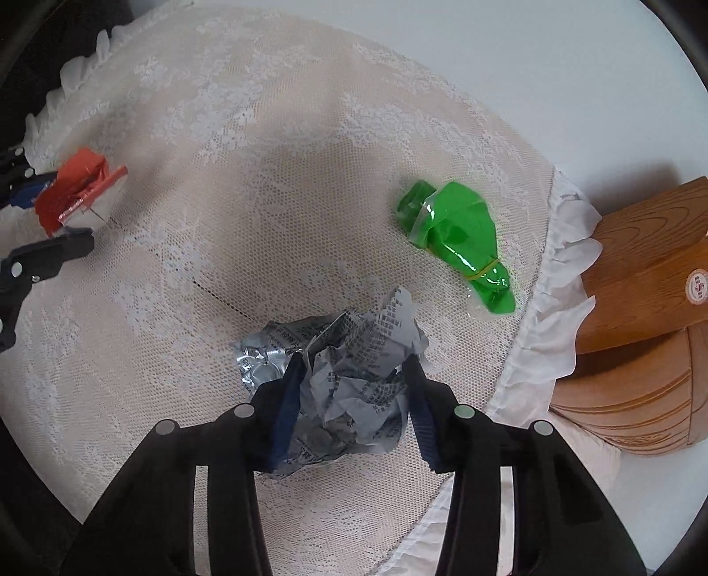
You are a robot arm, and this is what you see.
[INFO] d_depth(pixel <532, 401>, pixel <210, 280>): 0.03 meters
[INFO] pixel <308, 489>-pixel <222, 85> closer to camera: pixel <308, 489>
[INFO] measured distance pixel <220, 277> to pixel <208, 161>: 0.08 meters
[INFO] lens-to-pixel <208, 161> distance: 0.15 meters
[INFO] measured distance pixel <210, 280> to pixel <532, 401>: 0.25 meters
